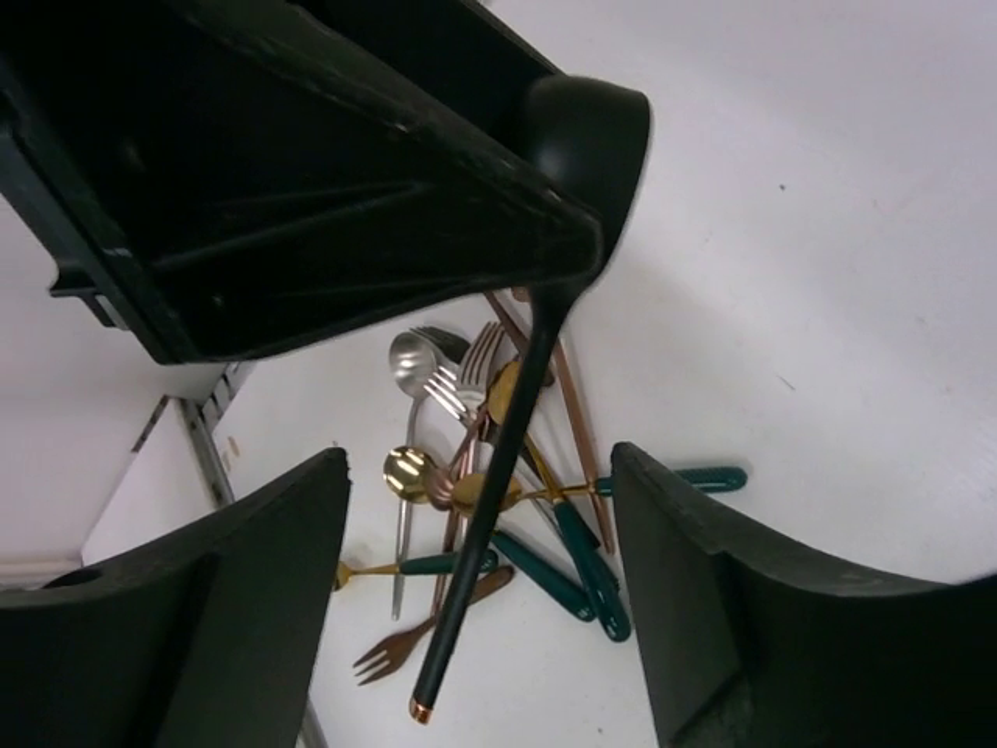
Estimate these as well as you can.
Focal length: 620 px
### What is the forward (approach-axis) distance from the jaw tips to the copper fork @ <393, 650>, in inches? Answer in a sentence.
I'd say 2.1 in.

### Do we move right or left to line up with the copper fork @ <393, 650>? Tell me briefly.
Left, I think.

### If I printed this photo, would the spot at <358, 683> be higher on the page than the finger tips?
No.

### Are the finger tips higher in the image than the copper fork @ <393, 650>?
Yes.

